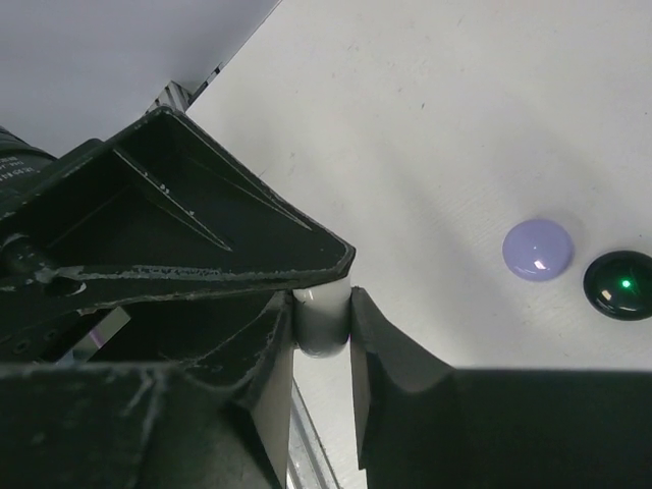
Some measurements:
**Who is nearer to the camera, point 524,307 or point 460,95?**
point 524,307

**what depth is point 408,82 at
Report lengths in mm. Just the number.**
412

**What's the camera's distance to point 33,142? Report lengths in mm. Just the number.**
644

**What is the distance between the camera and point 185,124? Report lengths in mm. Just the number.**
130

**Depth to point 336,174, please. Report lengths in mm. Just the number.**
441

